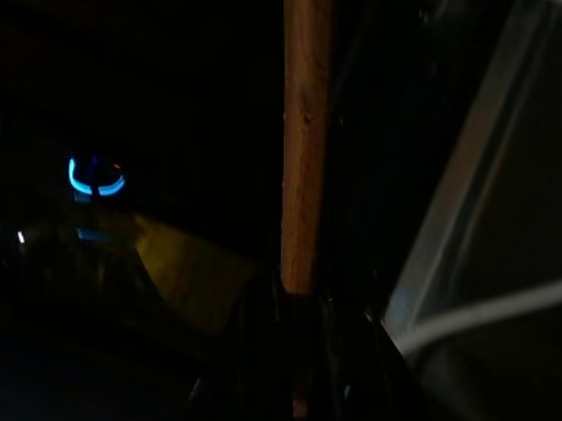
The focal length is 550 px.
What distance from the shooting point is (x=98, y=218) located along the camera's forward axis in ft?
1.23

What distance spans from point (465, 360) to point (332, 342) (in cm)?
25.5

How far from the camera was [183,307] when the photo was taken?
39.4 centimetres

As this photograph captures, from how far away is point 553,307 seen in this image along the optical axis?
12.73 inches

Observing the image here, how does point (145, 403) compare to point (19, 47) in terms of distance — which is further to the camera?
point (19, 47)

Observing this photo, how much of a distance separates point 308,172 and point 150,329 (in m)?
0.33

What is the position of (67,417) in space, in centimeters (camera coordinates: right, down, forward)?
(-9.7, 9.4, 23.6)

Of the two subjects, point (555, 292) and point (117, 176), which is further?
point (117, 176)

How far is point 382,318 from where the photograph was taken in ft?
1.18

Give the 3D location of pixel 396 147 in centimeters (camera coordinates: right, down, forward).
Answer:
(8.7, -4.7, 41.6)

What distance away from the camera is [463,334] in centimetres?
32.0

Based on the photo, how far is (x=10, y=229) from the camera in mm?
359

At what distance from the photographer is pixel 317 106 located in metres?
0.08

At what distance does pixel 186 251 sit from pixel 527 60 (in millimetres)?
259

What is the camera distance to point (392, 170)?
0.41 m

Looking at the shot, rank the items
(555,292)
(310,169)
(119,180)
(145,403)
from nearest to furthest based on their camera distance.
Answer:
1. (310,169)
2. (145,403)
3. (555,292)
4. (119,180)

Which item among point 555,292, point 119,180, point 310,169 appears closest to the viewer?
point 310,169

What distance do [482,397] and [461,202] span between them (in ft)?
0.39

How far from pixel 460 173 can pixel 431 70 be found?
100 millimetres

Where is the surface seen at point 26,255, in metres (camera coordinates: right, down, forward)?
(-0.174, 0.031, 0.358)

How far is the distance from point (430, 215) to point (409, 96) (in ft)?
0.37

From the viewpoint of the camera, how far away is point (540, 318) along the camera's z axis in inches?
12.67

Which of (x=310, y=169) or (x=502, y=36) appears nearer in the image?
(x=310, y=169)
